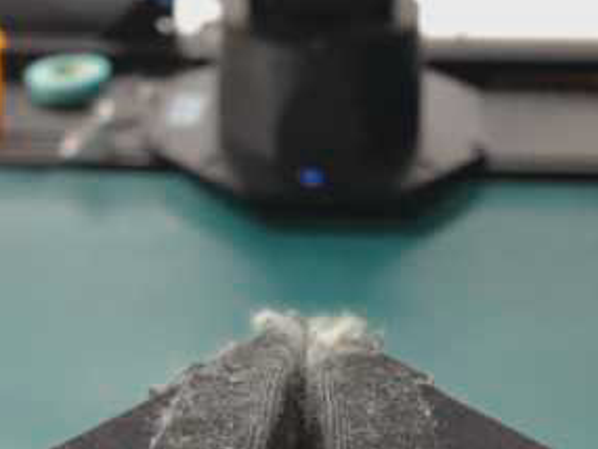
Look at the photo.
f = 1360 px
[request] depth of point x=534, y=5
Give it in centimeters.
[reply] 101.5 centimeters
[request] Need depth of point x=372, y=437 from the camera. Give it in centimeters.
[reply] 11.0 centimeters
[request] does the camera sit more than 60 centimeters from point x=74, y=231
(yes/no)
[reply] yes
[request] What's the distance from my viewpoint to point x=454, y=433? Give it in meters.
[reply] 0.111 meters
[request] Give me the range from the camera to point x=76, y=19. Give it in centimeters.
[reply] 136.2 centimeters
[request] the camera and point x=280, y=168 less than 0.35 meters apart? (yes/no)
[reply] no
